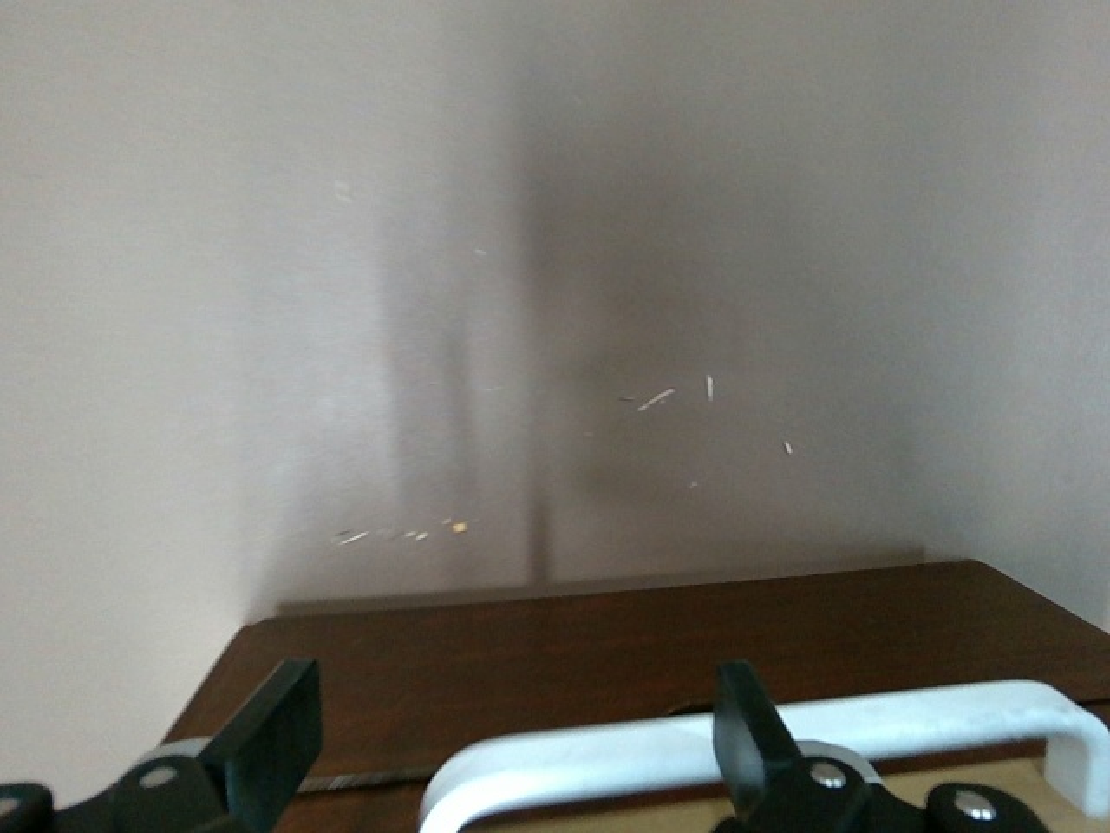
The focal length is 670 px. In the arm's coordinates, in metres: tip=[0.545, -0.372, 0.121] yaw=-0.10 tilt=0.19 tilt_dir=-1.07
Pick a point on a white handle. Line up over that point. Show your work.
White handle: at (659, 754)
Where the gripper would land: (503, 496)
Gap right in the picture ~ 0.031 m
Gap up in the picture ~ -0.009 m
Picture right, in the arm's axes = (cos(yaw), sin(yaw)) = (cos(-0.10), sin(-0.10)) = (0.995, -0.100)
Picture up, in the arm's axes = (-sin(yaw), cos(yaw)) = (0.100, 0.995)
Move = gap right * picture right + gap up * picture up = 0.031 * (0.995, -0.100) + (-0.009) * (0.100, 0.995) = (0.030, -0.012) m
Target = tip + move = (0.545, -0.372) + (0.030, -0.012) = (0.575, -0.384) m
Length of the move = sqrt(0.030**2 + (-0.012)**2) = 0.032 m
Lined up before the move (within 0.02 m)? 0.032 >= 0.02, so no
